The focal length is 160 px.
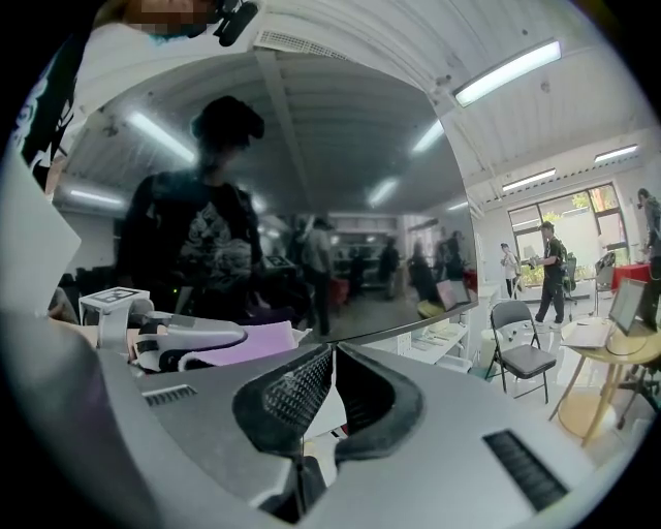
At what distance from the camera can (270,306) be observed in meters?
0.180

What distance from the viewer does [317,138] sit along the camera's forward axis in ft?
0.700

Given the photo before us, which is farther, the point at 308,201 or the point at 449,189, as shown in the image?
the point at 449,189

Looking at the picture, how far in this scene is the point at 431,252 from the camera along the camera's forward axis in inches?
10.32

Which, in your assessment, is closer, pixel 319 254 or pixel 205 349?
pixel 205 349

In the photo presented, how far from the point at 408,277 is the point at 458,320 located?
1.572 metres

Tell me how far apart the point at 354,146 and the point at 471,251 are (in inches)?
13.72

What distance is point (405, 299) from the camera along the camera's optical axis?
0.240 metres

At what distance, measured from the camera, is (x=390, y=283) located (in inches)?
9.20

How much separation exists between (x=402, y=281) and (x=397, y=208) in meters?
0.124

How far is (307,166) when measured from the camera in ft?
0.683

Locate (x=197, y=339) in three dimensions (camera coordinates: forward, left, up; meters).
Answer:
(0.104, 0.118, -0.063)

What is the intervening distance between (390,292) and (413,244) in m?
0.095

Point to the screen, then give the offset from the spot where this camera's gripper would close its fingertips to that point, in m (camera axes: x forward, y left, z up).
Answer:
[311, 206], offset (0.101, 0.023, 0.138)

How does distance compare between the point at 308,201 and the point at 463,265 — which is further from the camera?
the point at 463,265

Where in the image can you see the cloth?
[263,341]

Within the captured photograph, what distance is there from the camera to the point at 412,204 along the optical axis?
257mm

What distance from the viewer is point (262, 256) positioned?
0.184 metres

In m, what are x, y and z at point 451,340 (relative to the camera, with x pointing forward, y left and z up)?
(0.923, -0.868, -0.534)
